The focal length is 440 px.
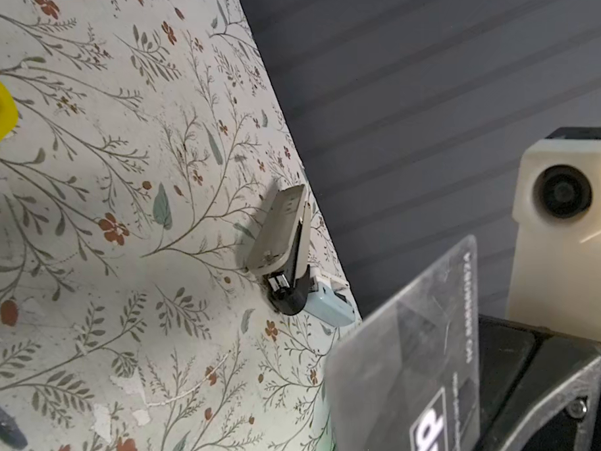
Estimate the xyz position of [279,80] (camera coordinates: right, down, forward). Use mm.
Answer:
(-20, -185, 673)

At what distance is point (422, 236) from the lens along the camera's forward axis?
25.54 inches

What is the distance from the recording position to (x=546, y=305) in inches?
6.50

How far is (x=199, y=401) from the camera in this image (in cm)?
29.1

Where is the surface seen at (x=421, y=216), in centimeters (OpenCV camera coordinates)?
(18.2, -1.2, 64.4)

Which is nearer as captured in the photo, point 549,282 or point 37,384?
point 549,282

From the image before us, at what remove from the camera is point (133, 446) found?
0.787 ft

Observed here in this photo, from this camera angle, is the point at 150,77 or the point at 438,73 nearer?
the point at 150,77

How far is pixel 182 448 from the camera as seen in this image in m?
0.265

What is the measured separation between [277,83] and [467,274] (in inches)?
24.89

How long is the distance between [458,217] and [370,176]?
0.463ft

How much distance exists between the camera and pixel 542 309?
0.167 m

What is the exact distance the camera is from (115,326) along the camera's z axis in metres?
0.261

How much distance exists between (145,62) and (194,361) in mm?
213

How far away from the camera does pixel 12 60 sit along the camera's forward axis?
27.4 centimetres

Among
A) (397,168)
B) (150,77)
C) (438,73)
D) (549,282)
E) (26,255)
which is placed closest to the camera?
(549,282)

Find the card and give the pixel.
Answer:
(411, 374)

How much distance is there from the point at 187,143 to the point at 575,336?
320 mm
